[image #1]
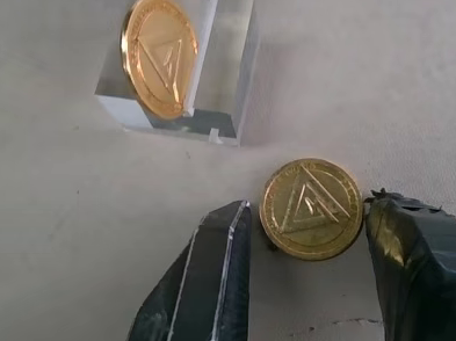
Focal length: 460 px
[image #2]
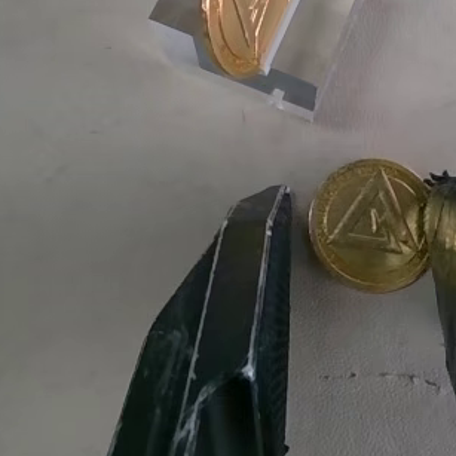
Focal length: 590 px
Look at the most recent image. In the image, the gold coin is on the right.
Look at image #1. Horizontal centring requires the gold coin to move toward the left.
